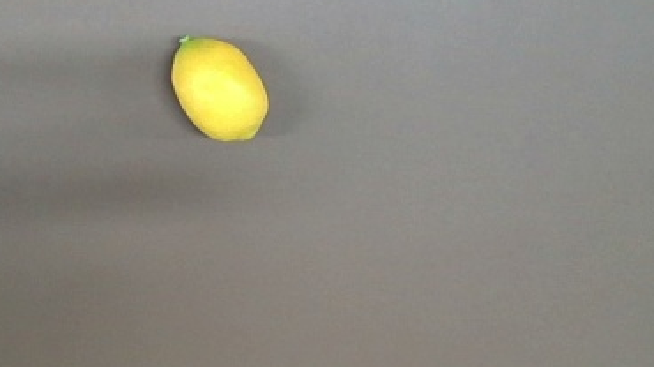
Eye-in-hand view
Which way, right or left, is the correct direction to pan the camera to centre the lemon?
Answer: left
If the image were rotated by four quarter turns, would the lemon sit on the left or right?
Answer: left
